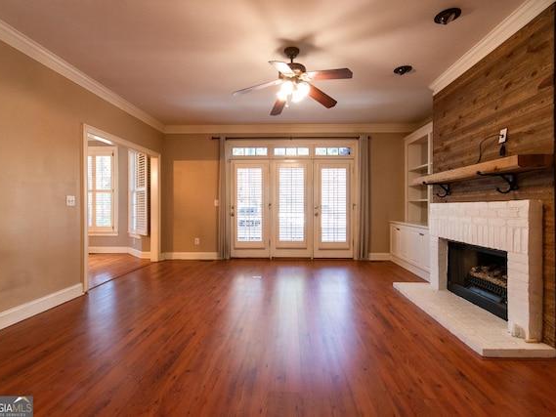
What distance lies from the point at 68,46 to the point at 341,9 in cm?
274

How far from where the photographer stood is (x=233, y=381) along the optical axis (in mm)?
1733

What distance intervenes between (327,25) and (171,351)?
3.06m

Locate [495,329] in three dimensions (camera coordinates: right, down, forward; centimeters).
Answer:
(187, 104, 226)

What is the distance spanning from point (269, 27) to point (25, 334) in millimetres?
3490

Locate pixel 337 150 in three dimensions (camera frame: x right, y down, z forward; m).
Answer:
(1.25, -1.21, 5.60)

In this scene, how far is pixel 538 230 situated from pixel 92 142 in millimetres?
8070

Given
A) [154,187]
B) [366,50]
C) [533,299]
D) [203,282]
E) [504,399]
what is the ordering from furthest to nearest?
[154,187]
[203,282]
[366,50]
[533,299]
[504,399]

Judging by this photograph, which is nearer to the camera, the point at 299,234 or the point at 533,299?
the point at 533,299

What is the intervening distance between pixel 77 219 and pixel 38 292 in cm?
91

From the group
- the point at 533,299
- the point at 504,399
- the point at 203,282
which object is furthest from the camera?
the point at 203,282

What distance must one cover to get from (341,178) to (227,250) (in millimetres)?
2810

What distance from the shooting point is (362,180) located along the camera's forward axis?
17.9ft

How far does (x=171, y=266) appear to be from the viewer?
5093 millimetres

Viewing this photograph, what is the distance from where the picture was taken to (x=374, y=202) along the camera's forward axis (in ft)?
18.2

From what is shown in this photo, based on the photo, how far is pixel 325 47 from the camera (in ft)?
9.11

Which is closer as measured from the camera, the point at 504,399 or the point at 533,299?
the point at 504,399

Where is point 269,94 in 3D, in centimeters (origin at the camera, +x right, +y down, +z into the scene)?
(-13, -170, 400)

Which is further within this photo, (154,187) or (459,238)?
(154,187)

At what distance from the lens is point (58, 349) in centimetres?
216

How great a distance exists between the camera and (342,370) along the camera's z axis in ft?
6.02

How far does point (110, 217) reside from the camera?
655cm

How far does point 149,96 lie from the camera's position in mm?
4116
